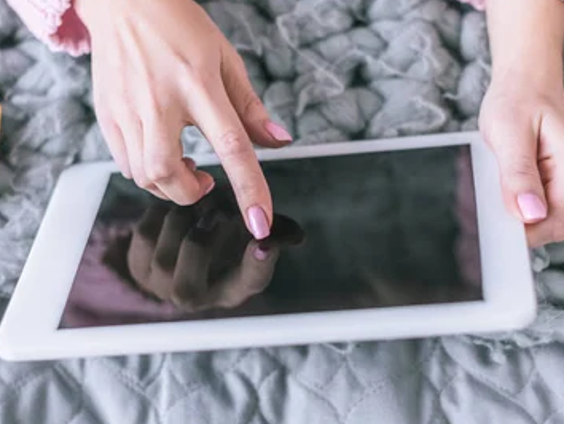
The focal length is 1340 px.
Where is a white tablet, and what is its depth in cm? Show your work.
Pixel: (287, 281)
Endpoints: (15, 290), (521, 228)
Span in the image = sqrt((521 - 15)**2 + (290 - 228)**2) = 510 px
Actual span ~ 23.7 cm
Distance = focal length * actual span / span in the image = 1340 * 23.7 / 510 = 62.3 cm
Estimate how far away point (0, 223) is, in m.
0.693
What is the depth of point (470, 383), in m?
0.633
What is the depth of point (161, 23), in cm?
66.5
